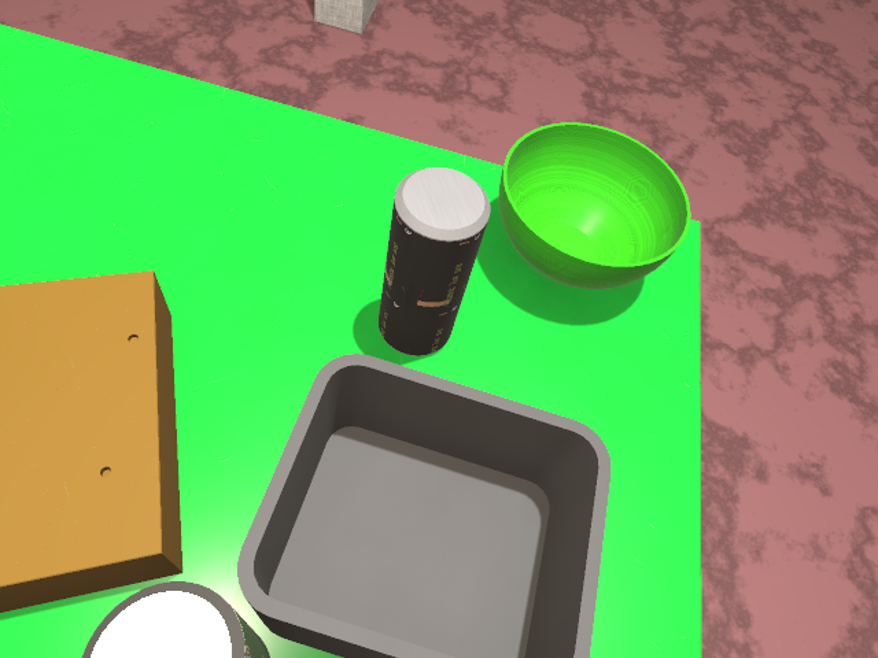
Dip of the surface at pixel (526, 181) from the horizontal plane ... 57 deg
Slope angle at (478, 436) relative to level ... 90 deg
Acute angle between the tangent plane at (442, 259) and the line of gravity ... 0 deg
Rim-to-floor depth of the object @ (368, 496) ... 8.3 cm
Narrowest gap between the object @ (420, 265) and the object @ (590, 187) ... 5.2 cm
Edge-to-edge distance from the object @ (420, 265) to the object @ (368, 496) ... 5.6 cm
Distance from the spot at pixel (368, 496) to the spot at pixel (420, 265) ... 14.3 cm
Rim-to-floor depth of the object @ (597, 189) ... 6.9 cm
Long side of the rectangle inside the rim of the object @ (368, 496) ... 14.5 cm
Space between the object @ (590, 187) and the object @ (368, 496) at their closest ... 12.6 cm
